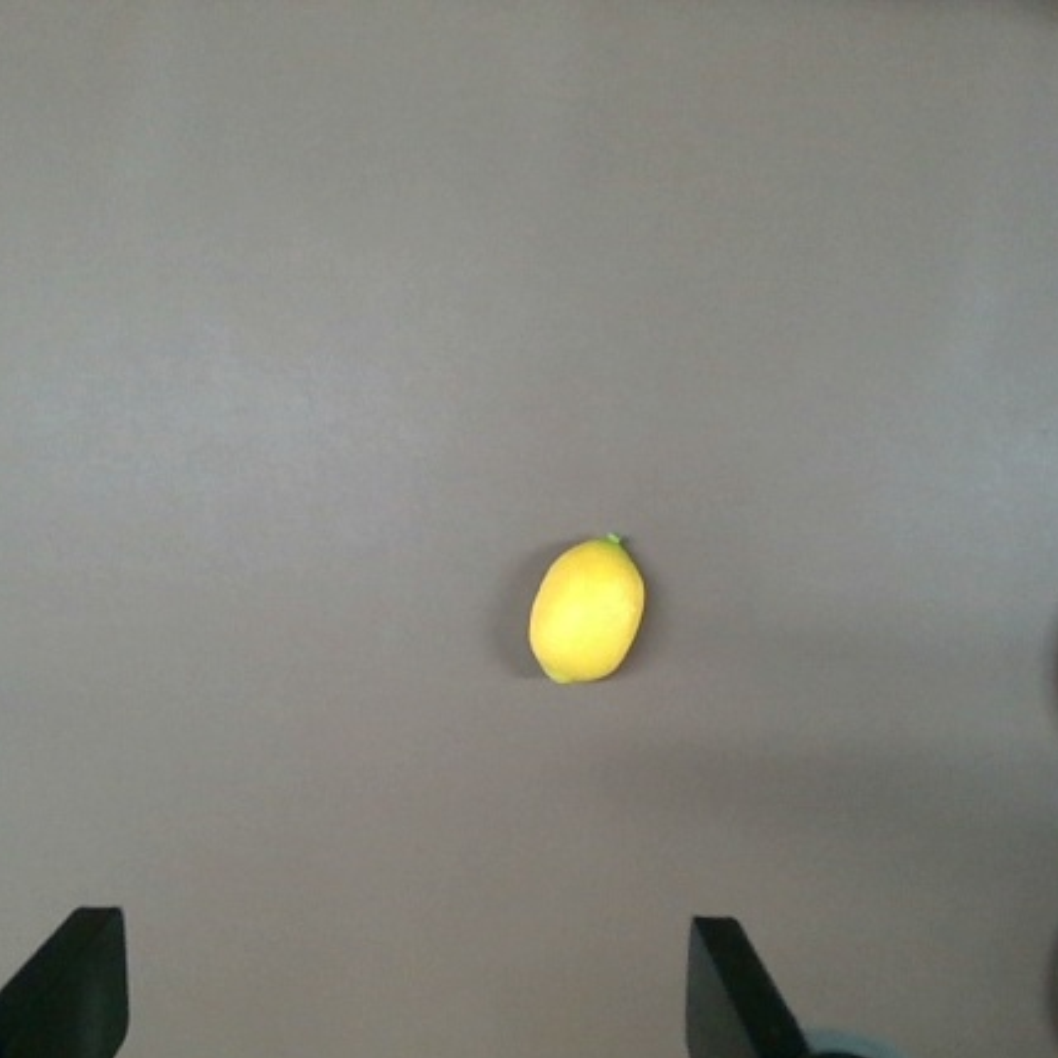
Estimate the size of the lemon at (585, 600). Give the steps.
True size ≈ 8.1 cm
Edges: (585, 541), (585, 679)
Size in the image = 679 − 541 = 138 px
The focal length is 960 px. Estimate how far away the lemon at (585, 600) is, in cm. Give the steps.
Depth = focal length × true size / size in the image = 960 × 8.1 / 138 = 56.3 cm
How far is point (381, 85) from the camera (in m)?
0.58
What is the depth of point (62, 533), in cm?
62.0
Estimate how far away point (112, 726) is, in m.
0.63
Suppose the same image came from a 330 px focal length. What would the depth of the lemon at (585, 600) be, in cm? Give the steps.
Depth = focal length × true size / size in the image = 330 × 8.1 / 138 = 19.4 cm
